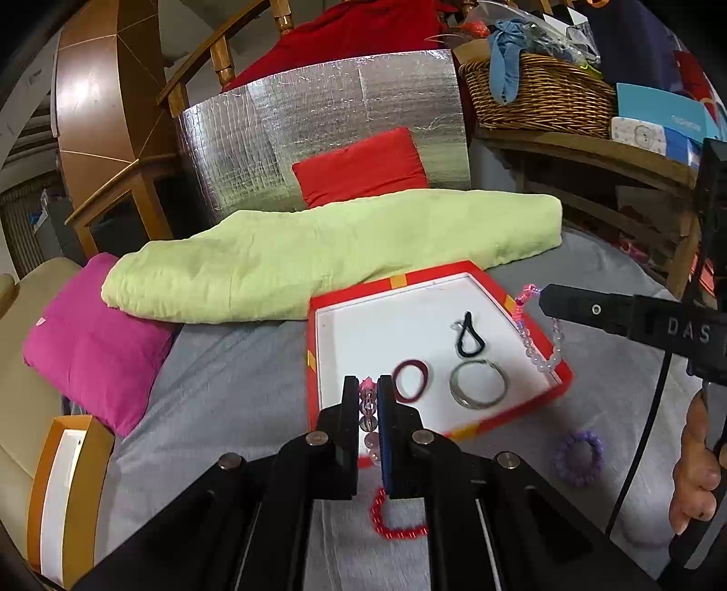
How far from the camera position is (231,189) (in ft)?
2.798

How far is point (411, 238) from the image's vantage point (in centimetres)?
46.3

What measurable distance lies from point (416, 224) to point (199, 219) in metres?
0.839

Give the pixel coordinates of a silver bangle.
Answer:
(477,384)

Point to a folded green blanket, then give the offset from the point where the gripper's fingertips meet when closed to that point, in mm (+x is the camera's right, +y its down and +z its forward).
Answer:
(341,255), offset (-33, -122, 292)

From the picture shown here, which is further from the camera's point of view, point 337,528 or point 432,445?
point 337,528

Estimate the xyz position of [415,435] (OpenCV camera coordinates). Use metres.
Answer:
(0.016, 0.039, 0.080)

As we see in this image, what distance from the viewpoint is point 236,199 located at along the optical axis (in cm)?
87.9

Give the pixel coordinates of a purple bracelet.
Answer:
(580, 457)

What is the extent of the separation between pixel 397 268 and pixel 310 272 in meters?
0.137

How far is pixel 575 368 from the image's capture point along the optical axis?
0.825 ft

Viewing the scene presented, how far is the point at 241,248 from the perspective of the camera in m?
0.492

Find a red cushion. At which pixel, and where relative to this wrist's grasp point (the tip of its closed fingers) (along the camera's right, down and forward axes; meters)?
(364, 166), offset (0.004, -0.498, 0.674)

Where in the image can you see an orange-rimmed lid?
[64, 496]

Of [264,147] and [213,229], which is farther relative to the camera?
[264,147]

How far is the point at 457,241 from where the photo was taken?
447 millimetres

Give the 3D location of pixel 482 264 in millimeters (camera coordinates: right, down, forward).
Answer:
(203, -80, 439)

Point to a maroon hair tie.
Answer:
(411, 380)

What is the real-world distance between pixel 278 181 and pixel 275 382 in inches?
31.02

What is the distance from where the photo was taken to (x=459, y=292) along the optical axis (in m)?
0.402

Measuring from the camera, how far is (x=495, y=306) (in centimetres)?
36.1

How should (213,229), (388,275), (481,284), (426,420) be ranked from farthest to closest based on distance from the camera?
1. (213,229)
2. (388,275)
3. (481,284)
4. (426,420)

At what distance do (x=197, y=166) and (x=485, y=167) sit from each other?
1087 millimetres
